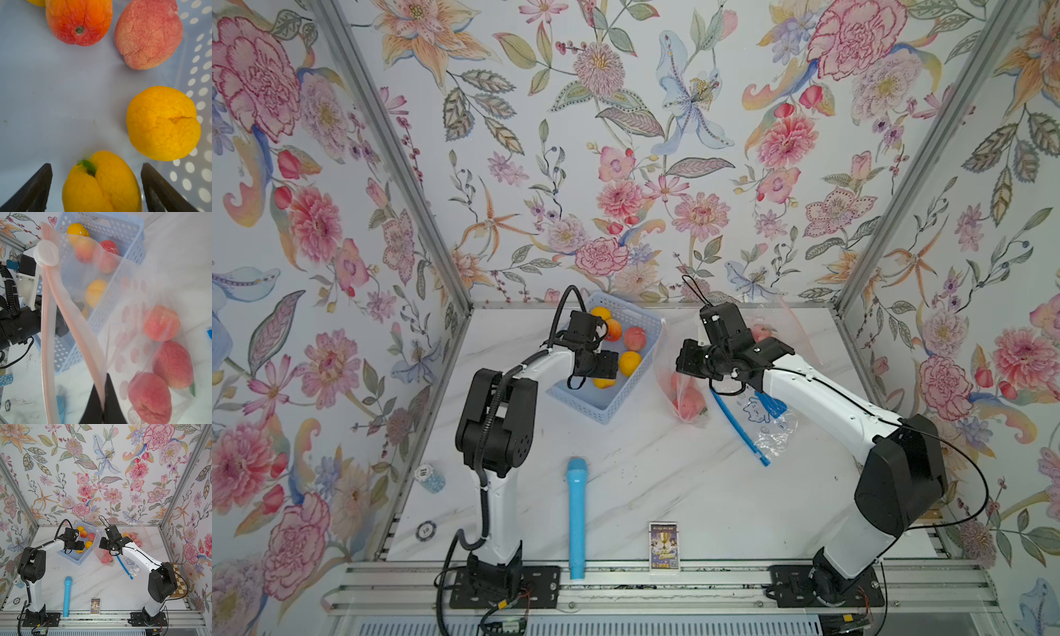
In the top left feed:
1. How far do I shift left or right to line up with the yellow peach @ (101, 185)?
right by 0.3 centimeters
